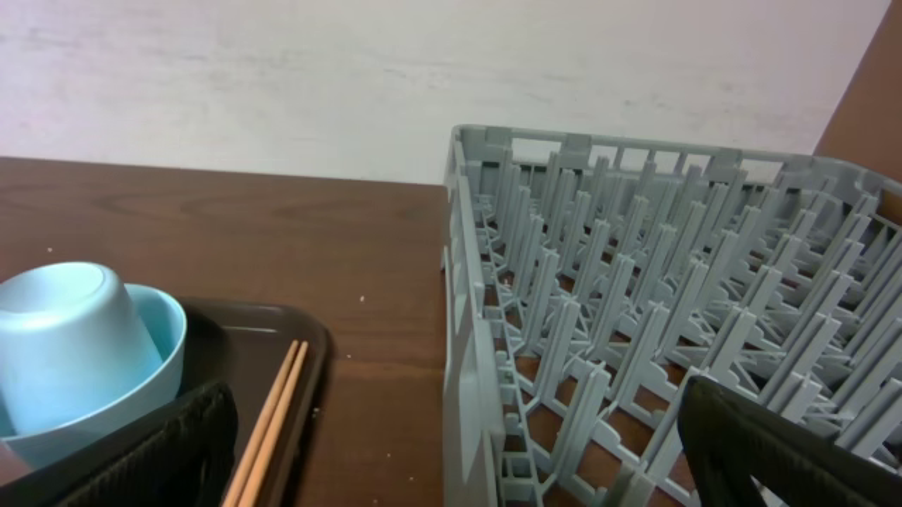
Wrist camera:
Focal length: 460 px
**Question:** how far from the brown serving tray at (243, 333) are the gripper tips right now
Give it in meters. Just the number.
**Answer:** 0.292

**Question:** my fingertips and the wooden chopstick at (245, 464): how far apart in meters? Just the number.
**Answer:** 0.202

**Question:** Is the small light-blue bowl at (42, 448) still farther away than 0.036 meters along the line the tool tip is pointing?
**Answer:** Yes

**Question:** Relative to my gripper, is the small light-blue bowl on the left or the right?
**Answer:** left

**Question:** Seen from my wrist camera, is the small light-blue bowl above or below my line, and how far in meters?
**Answer:** down 0.098

